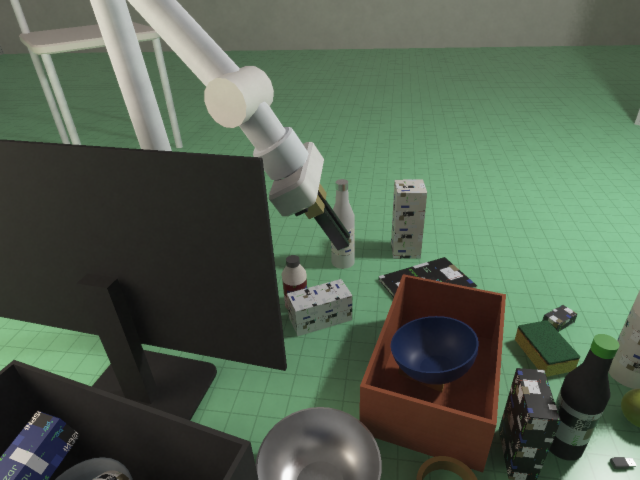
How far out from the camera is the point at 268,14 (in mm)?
3584

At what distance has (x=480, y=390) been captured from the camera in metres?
0.819

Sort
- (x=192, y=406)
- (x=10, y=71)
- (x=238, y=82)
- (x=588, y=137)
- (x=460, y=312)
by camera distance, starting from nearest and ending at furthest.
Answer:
(x=238, y=82) < (x=192, y=406) < (x=460, y=312) < (x=588, y=137) < (x=10, y=71)

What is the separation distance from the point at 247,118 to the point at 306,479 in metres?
0.543

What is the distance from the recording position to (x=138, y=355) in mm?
761

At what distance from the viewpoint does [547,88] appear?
8.043ft

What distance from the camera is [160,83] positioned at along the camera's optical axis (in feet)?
9.545

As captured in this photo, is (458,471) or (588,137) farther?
(588,137)

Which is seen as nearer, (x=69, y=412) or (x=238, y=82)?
(x=238, y=82)

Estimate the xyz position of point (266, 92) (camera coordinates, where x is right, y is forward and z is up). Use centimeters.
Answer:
(-6.9, 57.9, 19.1)

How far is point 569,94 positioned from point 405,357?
85.30 inches

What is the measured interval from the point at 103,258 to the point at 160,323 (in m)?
0.136

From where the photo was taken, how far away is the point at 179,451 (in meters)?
0.583

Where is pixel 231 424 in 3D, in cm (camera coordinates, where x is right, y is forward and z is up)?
(-15.5, 78.4, -32.3)

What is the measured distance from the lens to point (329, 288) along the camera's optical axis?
0.974 m

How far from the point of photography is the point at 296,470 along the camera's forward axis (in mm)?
705

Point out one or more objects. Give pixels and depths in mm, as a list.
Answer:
- USB stick (622, 463): 689 mm
- monitor (142, 261): 655 mm

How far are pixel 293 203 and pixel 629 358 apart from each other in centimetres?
66.5
